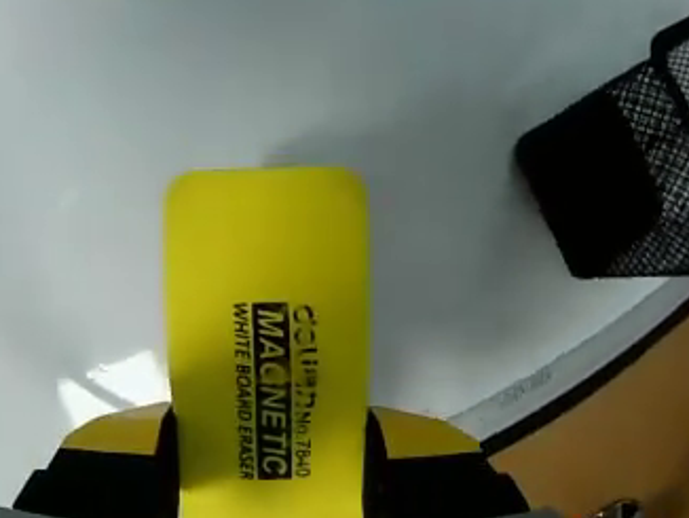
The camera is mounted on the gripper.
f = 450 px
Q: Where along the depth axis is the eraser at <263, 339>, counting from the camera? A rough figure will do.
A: 0.09 metres.
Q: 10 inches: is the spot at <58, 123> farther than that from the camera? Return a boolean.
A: False
